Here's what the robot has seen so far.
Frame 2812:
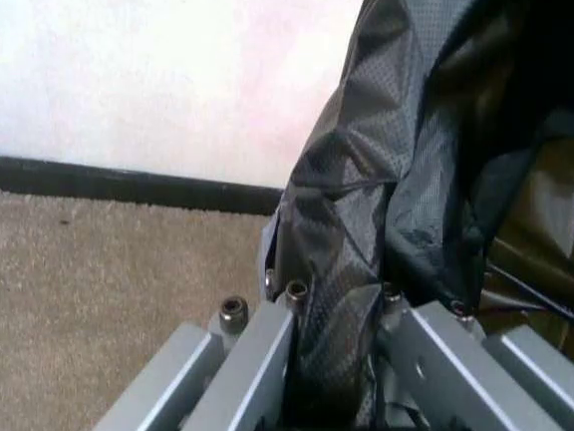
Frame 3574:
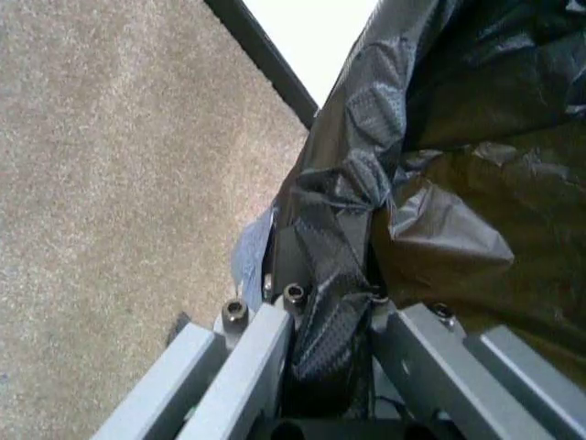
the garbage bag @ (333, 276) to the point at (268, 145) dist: 47.3cm
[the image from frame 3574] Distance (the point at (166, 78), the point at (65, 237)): 19.6cm
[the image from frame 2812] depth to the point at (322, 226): 9.5cm
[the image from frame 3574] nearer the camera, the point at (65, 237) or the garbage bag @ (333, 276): the garbage bag @ (333, 276)
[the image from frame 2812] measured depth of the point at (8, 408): 34.6cm
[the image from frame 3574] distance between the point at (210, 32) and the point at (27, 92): 23.7cm
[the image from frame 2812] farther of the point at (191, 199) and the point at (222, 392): the point at (191, 199)
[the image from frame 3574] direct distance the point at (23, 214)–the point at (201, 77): 25.4cm
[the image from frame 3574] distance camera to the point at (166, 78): 40.5cm
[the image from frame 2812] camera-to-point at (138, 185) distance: 46.1cm
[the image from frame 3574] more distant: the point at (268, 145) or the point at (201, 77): the point at (268, 145)
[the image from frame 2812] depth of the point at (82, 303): 41.2cm
